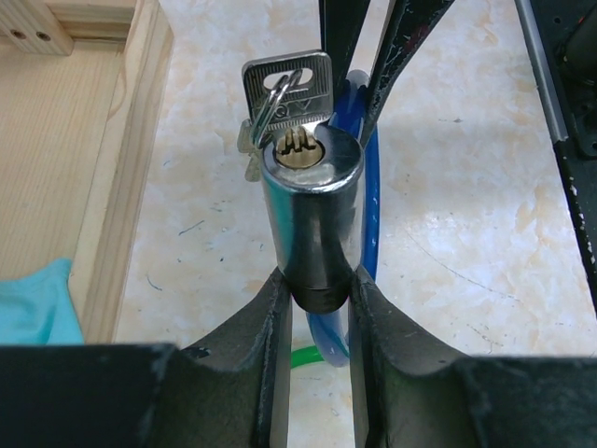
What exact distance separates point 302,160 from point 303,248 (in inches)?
1.00

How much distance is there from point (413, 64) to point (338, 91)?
10.66 inches

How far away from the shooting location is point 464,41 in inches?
15.60

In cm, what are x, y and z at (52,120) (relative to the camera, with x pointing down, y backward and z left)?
(-9.4, -38.0, 22.5)

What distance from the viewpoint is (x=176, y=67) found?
39.9 centimetres

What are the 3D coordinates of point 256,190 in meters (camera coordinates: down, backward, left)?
(-0.029, -0.357, 0.036)

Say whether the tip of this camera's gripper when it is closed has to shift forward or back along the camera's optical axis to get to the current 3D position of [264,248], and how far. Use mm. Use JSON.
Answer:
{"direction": "forward", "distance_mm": 193}

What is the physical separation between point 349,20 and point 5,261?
343 millimetres

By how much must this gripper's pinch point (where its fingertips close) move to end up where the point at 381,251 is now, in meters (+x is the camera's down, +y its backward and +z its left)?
(0.004, -0.189, -0.061)

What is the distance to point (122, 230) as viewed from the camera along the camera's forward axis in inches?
12.96

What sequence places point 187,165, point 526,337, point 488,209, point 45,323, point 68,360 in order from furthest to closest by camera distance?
point 187,165
point 488,209
point 526,337
point 45,323
point 68,360

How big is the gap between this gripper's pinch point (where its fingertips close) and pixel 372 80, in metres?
0.08

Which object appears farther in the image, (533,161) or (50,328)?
(533,161)

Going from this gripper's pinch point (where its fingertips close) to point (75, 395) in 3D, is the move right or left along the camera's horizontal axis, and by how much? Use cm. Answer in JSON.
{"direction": "left", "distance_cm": 2.6}

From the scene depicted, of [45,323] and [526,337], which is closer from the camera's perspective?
[45,323]

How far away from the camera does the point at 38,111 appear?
0.38 meters

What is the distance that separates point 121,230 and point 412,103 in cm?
28.1

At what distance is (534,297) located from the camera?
0.32m

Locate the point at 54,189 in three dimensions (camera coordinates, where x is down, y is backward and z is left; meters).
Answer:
(-0.030, -0.360, 0.211)

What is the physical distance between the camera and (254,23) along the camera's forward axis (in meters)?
0.41

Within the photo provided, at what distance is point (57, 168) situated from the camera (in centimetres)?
36.5

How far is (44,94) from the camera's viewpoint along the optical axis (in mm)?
388

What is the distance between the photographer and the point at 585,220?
33.6 cm

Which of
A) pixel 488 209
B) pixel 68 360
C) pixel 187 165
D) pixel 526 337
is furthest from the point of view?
pixel 187 165

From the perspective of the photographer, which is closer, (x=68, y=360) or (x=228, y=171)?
(x=68, y=360)

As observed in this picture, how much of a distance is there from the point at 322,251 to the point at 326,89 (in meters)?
0.04

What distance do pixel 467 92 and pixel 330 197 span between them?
344 millimetres
